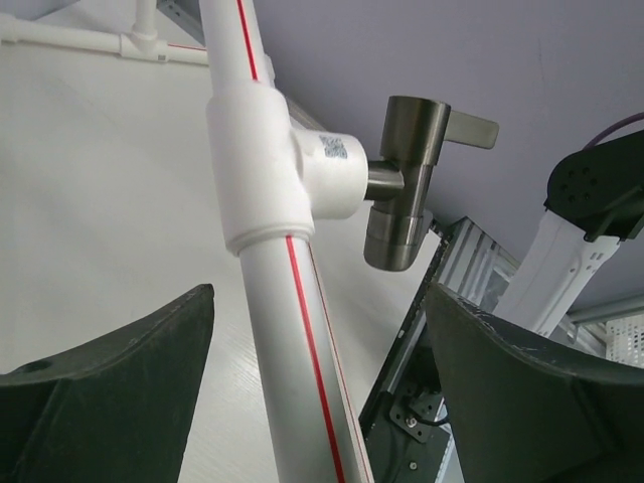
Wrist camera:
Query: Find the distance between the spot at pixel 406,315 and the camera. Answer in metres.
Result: Estimated at 0.626 m.
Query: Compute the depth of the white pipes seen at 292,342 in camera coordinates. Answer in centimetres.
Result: That's 12.6 cm.
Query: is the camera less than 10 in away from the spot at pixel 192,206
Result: Nope.
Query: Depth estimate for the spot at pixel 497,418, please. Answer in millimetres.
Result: The spot at pixel 497,418 sits about 86 mm away.
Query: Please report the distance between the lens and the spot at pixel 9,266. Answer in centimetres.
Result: Roughly 43.6 cm.
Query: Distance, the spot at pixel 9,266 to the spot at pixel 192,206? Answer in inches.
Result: 8.6 in or so.
